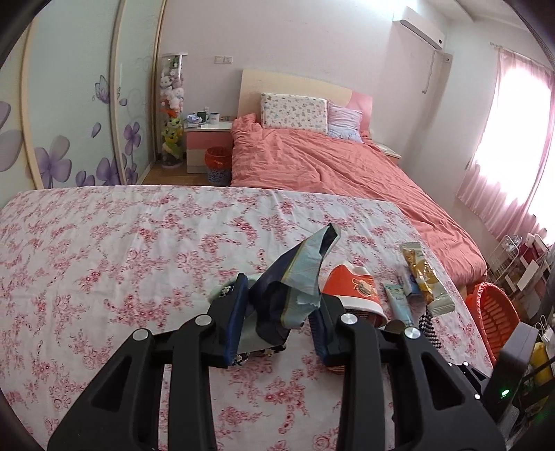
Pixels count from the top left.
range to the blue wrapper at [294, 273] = 8.9 centimetres
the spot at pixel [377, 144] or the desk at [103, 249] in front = the desk at [103, 249]
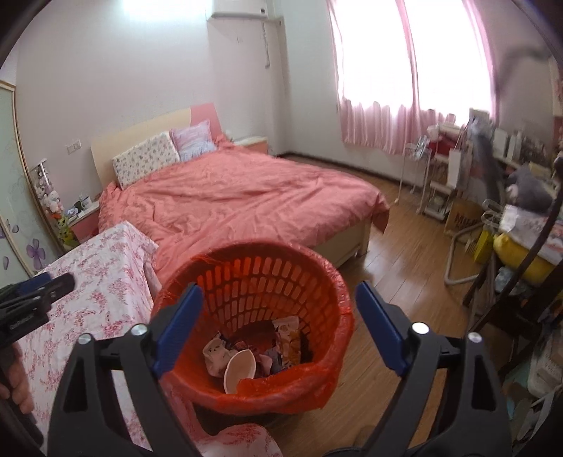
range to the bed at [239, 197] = 112.6 centimetres
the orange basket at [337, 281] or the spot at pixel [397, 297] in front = the orange basket at [337, 281]
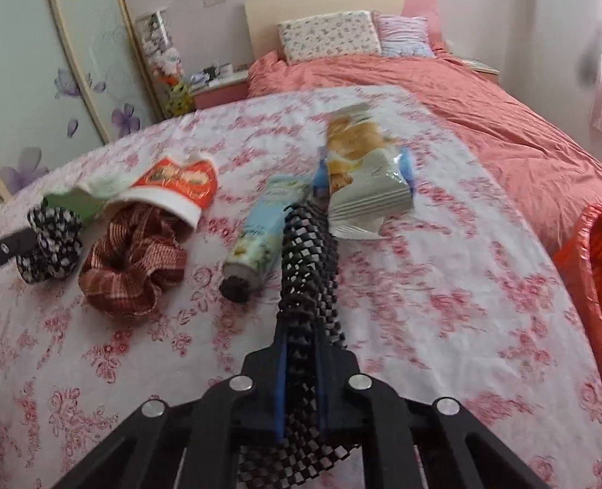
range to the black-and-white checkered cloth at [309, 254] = 13.0 centimetres
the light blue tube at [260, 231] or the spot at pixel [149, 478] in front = the spot at pixel [149, 478]
